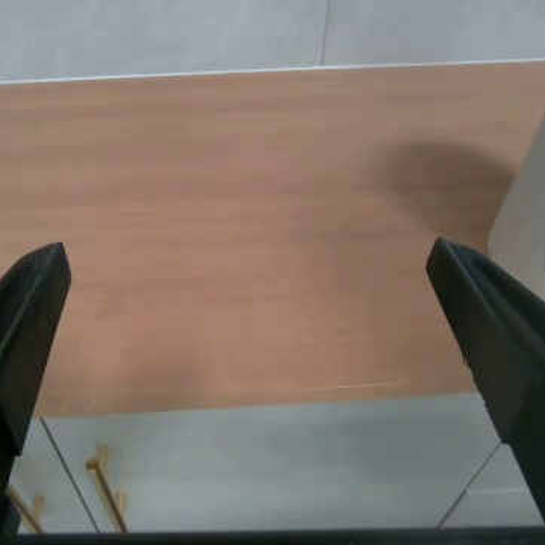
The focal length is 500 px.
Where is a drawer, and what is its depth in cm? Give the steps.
Position in the image: (370, 464)
Endpoints: (76, 481), (486, 458)
Span in the image = √((486 - 76)² + (481 - 458)²) = 411 px
Actual span ≈ 38.8 cm
Depth = focal length × actual span / span in the image = 500 × 38.8 / 411 = 47.2 cm
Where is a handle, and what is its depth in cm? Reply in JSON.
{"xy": [117, 497], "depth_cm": 46.7}
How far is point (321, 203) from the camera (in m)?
0.51
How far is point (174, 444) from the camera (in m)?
0.39
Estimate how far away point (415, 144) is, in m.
0.60
